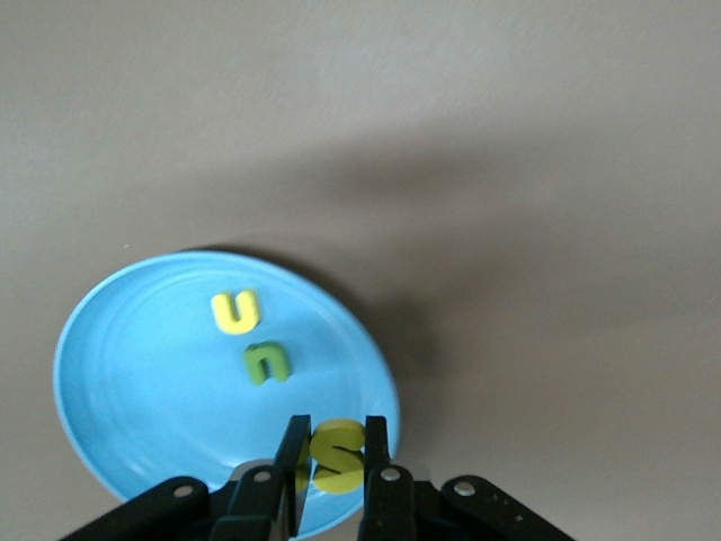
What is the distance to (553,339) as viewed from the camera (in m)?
0.24

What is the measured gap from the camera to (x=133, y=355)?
26.1cm

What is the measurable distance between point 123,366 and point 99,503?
5.09 inches

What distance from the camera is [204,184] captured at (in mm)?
229

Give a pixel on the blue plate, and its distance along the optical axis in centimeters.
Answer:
(135, 382), 26.7 centimeters

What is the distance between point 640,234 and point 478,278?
0.276 feet

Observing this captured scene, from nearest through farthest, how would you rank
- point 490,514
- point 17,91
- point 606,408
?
point 490,514 < point 17,91 < point 606,408

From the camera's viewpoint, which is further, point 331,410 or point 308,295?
point 331,410

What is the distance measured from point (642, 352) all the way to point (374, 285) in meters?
0.16

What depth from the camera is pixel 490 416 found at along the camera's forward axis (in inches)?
10.40

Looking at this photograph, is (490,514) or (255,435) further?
(255,435)

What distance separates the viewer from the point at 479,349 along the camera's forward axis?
25.0 cm

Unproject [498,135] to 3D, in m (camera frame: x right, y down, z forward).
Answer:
(0.065, -0.068, 0.211)

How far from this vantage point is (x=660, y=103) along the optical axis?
0.660 feet

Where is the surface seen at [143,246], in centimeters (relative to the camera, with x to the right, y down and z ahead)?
(-12.4, -1.6, 24.4)

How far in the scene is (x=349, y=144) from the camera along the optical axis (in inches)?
8.57

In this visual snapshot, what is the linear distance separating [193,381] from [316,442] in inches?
5.90

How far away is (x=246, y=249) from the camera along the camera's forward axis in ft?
0.79
